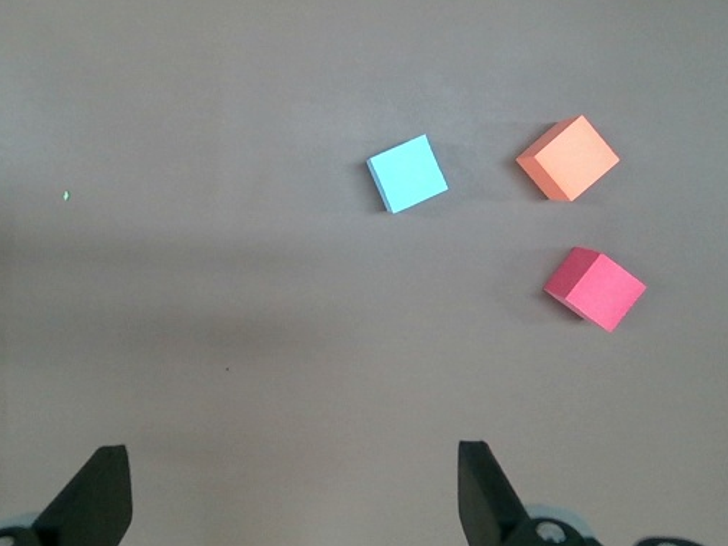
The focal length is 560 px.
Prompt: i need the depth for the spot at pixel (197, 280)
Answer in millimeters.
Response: ~611 millimeters

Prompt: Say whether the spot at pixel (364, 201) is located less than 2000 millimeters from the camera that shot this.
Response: yep

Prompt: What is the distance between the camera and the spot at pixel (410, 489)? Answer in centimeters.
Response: ~66.5 centimeters

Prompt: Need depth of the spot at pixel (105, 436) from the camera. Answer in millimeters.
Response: ~632 millimeters

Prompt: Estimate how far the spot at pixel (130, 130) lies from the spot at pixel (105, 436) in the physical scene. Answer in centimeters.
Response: ~35.1 centimeters

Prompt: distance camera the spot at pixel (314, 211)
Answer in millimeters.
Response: ~607 millimeters

